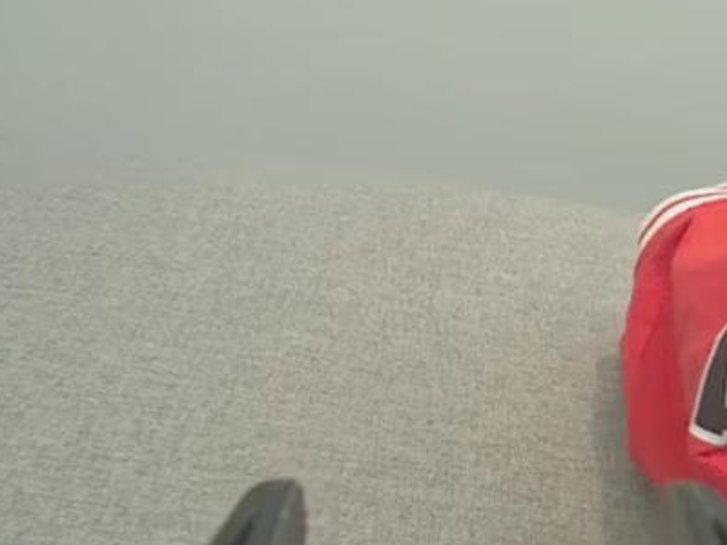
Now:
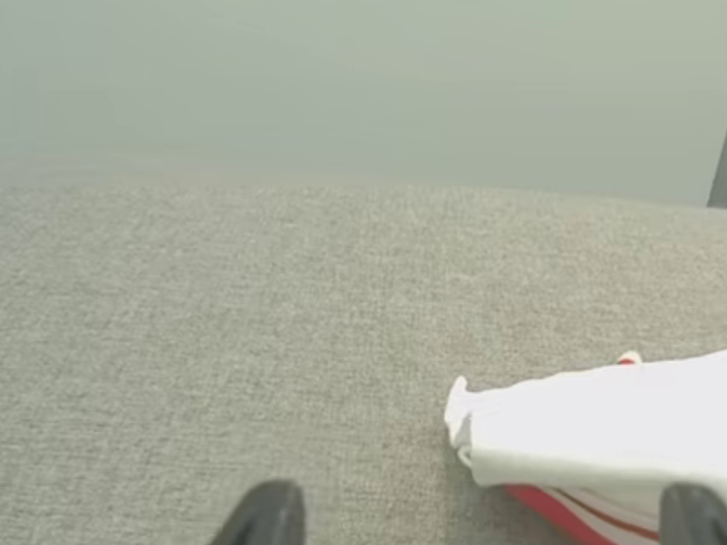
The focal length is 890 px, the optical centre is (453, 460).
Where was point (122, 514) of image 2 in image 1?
[190, 466]
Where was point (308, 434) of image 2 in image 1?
[359, 407]
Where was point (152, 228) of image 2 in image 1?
[216, 211]
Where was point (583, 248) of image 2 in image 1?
[619, 257]
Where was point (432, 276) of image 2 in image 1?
[477, 272]
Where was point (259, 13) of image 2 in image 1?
[317, 15]
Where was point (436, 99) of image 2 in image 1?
[481, 108]
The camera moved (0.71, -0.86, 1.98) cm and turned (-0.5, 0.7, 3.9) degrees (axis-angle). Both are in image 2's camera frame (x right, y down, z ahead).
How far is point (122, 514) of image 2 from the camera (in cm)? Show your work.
In image 1: (190, 466)
Lens distortion: small
With the camera's turn undone = (190, 466) rotated by (0.5, -0.7, -3.9) degrees = (179, 477)
Parallax in x = 179 - 122 = 57 px
Pixels from centre = 179 - 453 = -274 px
Depth = (focal length × move right - pixels from centre × move ahead) / parallax = (890 × 0.71 - (-274) × 1.98) / 57 = (631.9 - (-542.52)) / 57 = 1174.42 / 57 = 20.6 cm
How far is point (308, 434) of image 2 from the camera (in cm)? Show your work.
In image 1: (359, 407)
Lens distortion: small
With the camera's turn undone = (359, 407) rotated by (0.5, -0.7, -3.9) degrees = (344, 406)
Parallax in x = 344 - 308 = 36 px
Pixels from centre = 344 - 453 = -109 px
Depth = (focal length × move right - pixels from centre × move ahead) / parallax = (890 × 0.71 - (-109) × 1.98) / 36 = (631.9 - (-215.82)) / 36 = 847.72 / 36 = 23.5 cm
